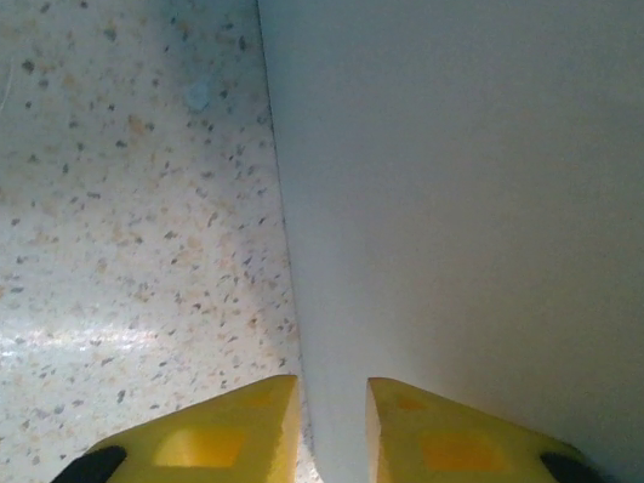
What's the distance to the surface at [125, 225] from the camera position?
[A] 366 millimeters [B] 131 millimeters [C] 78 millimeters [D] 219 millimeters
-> [B]
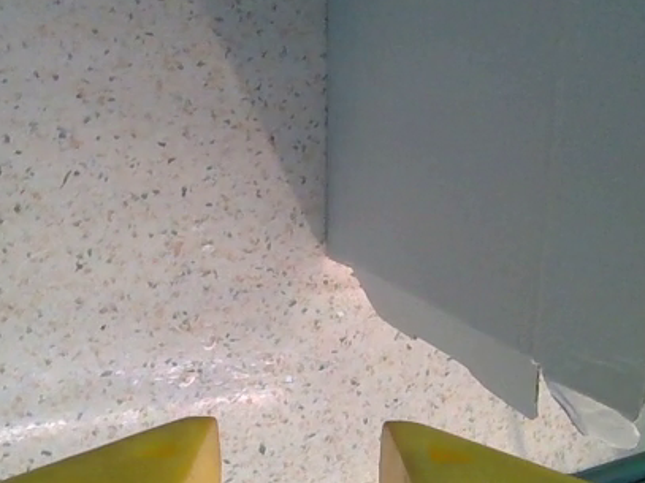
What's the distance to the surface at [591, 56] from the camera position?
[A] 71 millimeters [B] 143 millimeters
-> [B]
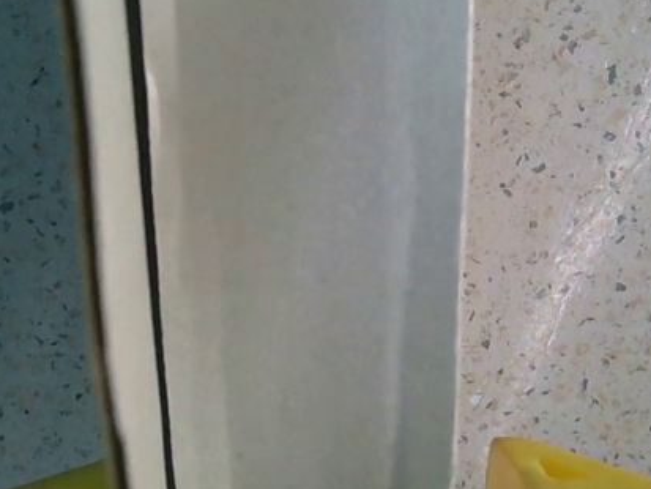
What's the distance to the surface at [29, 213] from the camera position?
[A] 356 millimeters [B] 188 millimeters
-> [B]
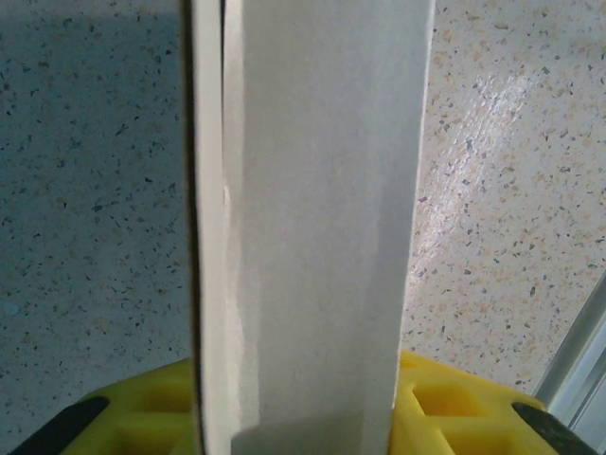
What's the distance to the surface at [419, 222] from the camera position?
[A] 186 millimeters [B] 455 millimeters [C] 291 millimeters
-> [A]
